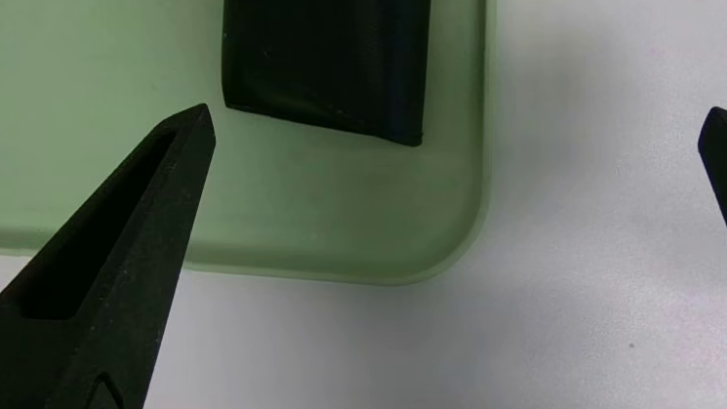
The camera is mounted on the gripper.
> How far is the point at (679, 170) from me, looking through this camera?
19.5 centimeters
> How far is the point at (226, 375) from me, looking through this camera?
25.1 centimeters
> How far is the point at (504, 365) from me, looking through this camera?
22.1 centimeters
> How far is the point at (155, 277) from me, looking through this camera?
9.4 centimeters
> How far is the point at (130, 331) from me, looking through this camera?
8.6 centimeters
